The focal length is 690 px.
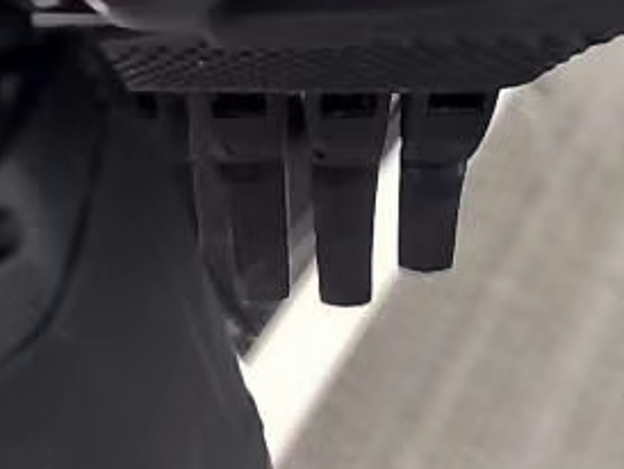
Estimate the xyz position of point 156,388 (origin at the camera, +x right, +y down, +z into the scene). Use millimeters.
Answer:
(-14, 14, 66)

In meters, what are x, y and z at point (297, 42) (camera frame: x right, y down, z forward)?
(-0.002, -0.019, 0.066)

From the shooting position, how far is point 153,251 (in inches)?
2.55

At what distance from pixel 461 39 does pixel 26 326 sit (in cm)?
5.4

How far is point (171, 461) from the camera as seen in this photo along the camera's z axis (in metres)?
0.070

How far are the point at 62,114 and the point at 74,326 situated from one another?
1.7 cm

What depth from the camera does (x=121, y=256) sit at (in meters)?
0.061

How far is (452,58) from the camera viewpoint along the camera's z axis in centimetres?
8.4

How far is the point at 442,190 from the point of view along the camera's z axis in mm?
145

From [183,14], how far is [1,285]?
0.026 m

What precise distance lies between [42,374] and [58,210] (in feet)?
0.042

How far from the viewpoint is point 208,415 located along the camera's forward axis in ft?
0.244

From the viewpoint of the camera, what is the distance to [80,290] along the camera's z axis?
0.186 ft

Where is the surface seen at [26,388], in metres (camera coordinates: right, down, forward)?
(-0.022, 0.012, 0.055)

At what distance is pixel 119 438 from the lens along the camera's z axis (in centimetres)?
6.4

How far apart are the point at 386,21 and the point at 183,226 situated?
0.029m

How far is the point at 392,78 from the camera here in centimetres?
8.7

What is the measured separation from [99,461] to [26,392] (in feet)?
0.037
